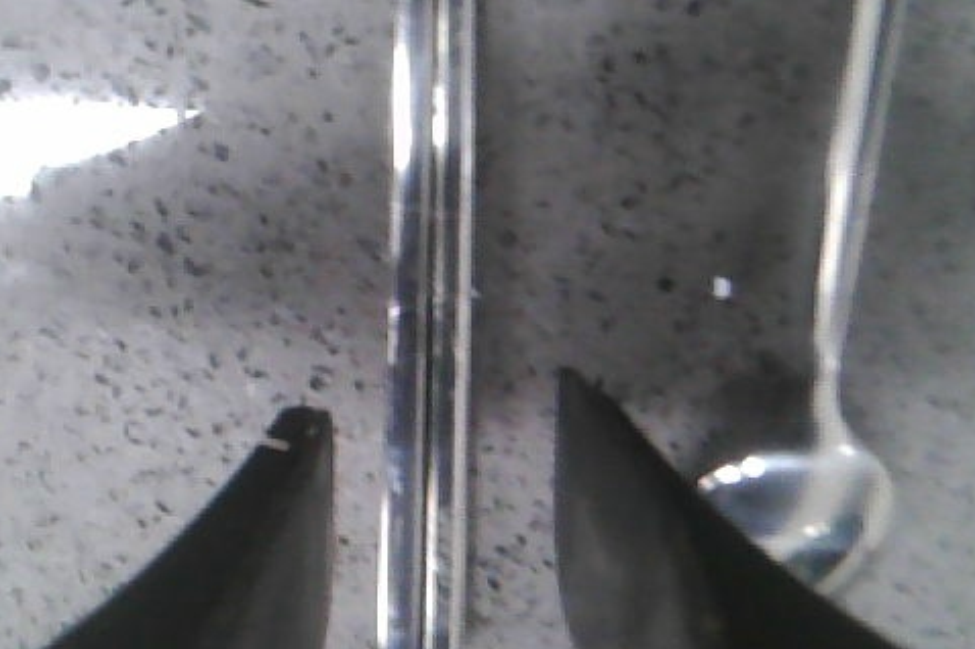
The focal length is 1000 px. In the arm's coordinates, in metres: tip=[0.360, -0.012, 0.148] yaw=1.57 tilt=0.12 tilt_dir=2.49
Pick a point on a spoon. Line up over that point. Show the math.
Spoon: at (812, 507)
Spot straight below the gripper: (435, 351)
Gap right in the image ≈ 0.062 m
Gap up in the image ≈ -0.031 m
Image right, in the arm's axes = (cos(yaw), sin(yaw)) = (cos(1.57), sin(1.57)) = (0.001, 1.000)
Image up, in the arm's axes = (-sin(yaw), cos(yaw)) = (-1.000, 0.001)
Move = gap right * image right + gap up * image up = 0.062 * (0.001, 1.000) + (-0.031) * (-1.000, 0.001) = (0.031, 0.062) m
Goal = tip + move = (0.360, -0.012) + (0.031, 0.062) = (0.391, 0.050) m
Distance to move = sqrt(0.031^2 + 0.062^2) = 0.069 m
Lined up before moving (within 0.02 m)? 0.069 >= 0.02, so no
